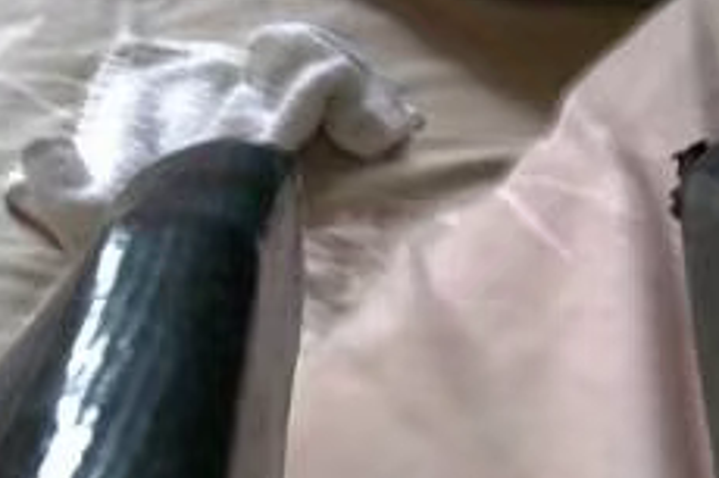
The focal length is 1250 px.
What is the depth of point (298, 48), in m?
0.630
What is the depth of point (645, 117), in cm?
46.8
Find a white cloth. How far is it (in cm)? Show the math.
Location: (295, 85)
Endpoints: (18, 172), (367, 63)
Size in pixels = sqrt((367 - 18)**2 + (172 - 63)**2) = 366 px
Actual size ~ 17.6 cm
Distance = focal length * actual size / size in pixels = 1250 * 17.6 / 366 = 60.1 cm
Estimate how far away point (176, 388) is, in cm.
6.2
